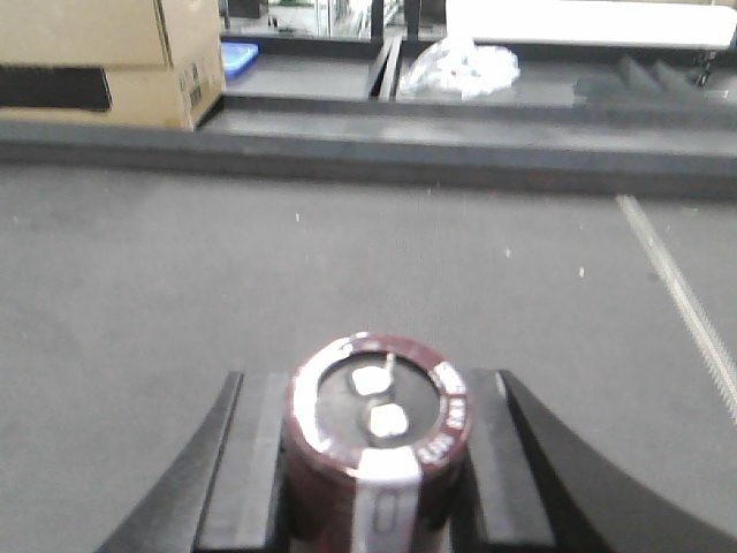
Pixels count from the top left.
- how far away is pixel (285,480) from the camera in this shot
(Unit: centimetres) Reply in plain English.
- Pixel (285,480) lies at roughly 8.6 centimetres from the camera.
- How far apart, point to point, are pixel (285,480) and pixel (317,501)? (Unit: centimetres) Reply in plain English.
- Pixel (317,501) lies at a distance from pixel (285,480) of about 0.6 centimetres.
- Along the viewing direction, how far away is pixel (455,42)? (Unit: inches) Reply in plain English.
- The distance between the lens and pixel (455,42) is 61.4 inches.
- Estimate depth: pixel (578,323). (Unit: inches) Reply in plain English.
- The estimated depth of pixel (578,323) from the camera is 25.4 inches.
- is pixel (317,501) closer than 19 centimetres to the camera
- Yep.
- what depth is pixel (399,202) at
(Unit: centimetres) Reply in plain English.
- The camera is separated from pixel (399,202) by 86.7 centimetres.
